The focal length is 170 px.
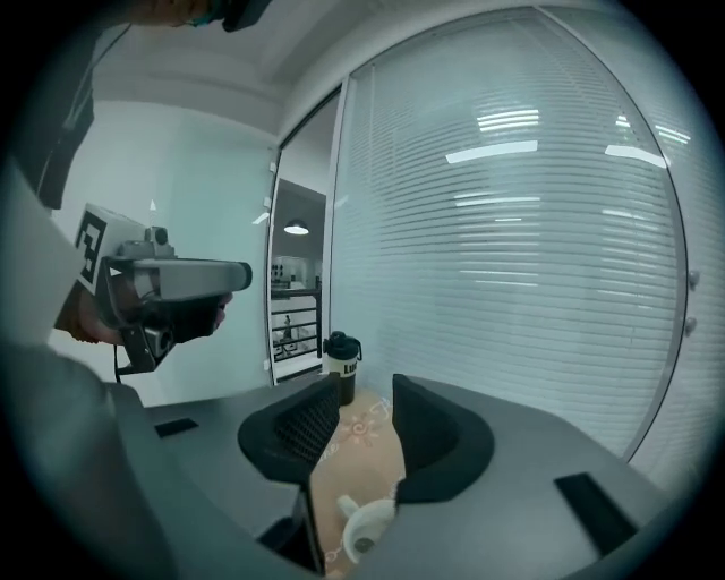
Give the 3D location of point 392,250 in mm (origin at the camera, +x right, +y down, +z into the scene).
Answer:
(86, -113, 503)

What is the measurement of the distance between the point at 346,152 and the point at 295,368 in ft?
5.93

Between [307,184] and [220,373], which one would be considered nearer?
[220,373]

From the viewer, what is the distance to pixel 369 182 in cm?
55.1

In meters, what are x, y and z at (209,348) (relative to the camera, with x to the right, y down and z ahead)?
(-1.143, 0.444, 0.971)

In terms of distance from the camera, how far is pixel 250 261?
120.0 centimetres

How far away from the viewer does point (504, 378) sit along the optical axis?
0.981 feet

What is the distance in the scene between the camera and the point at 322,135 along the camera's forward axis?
1438 millimetres

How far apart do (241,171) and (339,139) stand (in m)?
0.98

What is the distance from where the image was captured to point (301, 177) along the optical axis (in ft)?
4.79

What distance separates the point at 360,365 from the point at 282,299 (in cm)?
137.3

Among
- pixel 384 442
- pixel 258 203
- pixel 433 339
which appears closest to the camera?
pixel 384 442

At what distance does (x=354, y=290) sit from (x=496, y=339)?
0.45 metres

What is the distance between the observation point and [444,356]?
398mm

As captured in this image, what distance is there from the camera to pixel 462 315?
0.38m

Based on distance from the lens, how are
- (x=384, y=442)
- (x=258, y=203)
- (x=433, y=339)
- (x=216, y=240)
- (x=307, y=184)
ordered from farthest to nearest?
(x=307, y=184) > (x=258, y=203) > (x=216, y=240) > (x=433, y=339) > (x=384, y=442)

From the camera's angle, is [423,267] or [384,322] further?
[384,322]

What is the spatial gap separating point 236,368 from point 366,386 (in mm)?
1234

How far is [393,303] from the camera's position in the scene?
50.0 cm

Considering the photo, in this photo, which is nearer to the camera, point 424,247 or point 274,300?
point 424,247

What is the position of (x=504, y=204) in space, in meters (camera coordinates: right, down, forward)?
(0.321, -0.191, 0.302)

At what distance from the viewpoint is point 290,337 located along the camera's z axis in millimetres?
1758

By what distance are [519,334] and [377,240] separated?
460mm
